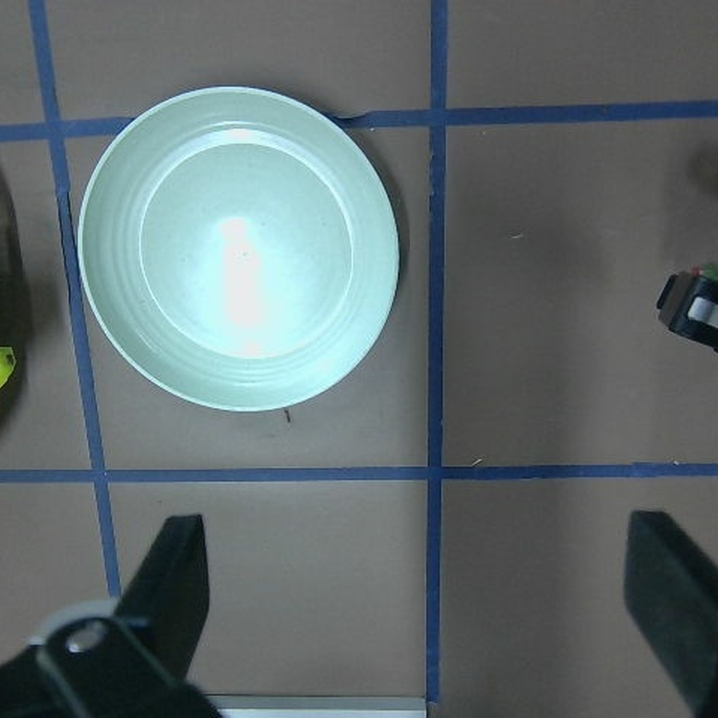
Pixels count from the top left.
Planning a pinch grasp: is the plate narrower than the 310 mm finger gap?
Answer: yep
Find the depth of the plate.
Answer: 444 mm
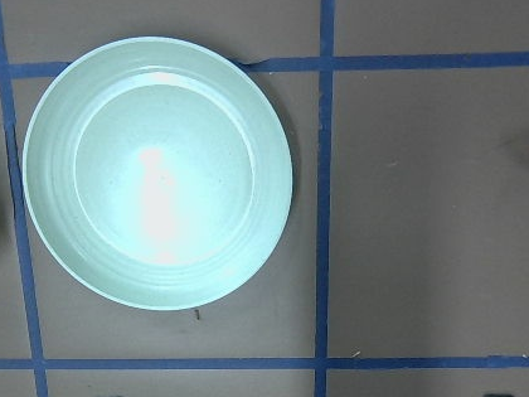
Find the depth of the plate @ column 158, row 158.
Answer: 440 mm
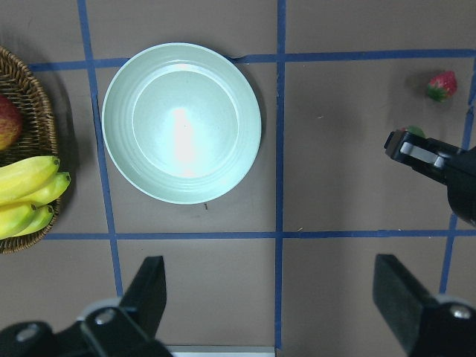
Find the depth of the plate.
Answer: 442 mm
